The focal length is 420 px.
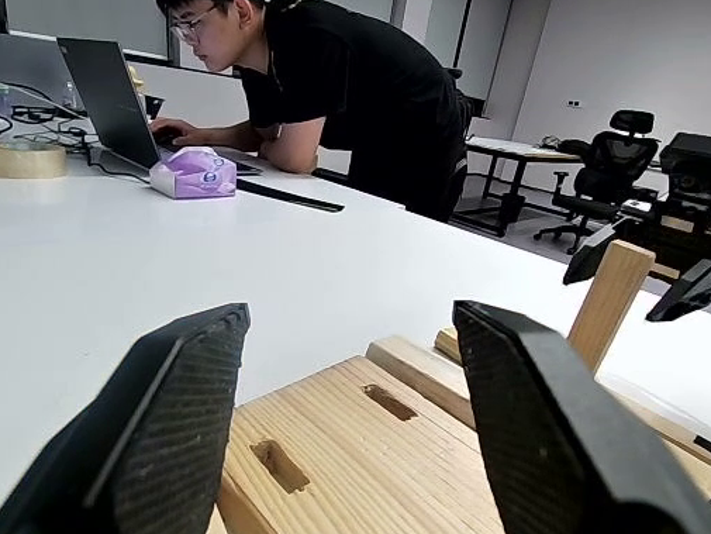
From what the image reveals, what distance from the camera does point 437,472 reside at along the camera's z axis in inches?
8.81

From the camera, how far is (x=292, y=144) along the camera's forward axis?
106.3 cm

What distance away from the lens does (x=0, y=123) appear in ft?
3.421

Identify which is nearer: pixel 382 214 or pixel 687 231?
pixel 687 231

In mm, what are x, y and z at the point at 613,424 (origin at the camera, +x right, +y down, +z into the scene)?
(34, 21, 58)

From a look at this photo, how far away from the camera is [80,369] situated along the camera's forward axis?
0.934ft

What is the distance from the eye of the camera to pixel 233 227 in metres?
0.630

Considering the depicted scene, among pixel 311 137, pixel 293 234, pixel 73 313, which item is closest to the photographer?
pixel 73 313

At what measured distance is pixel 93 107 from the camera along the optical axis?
936mm

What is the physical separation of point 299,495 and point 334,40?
3.403 ft

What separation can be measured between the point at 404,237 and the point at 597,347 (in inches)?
17.75

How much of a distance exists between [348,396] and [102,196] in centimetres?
59.5

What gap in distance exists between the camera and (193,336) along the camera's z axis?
0.238ft

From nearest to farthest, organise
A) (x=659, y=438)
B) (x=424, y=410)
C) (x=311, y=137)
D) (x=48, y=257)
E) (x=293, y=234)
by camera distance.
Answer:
(x=659, y=438), (x=424, y=410), (x=48, y=257), (x=293, y=234), (x=311, y=137)

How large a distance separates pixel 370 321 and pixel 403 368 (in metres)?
0.099

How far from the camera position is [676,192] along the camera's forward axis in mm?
304

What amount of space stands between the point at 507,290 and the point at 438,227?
289 millimetres

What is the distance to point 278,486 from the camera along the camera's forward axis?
19.8 cm

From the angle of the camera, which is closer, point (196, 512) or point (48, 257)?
point (196, 512)

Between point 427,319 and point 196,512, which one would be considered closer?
point 196,512

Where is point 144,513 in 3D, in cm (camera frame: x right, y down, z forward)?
(-2.8, 3.3, 5.4)

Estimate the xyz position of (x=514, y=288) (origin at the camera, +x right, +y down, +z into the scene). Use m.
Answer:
(0.208, 0.028, 0.569)

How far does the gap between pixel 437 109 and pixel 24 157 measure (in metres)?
0.968
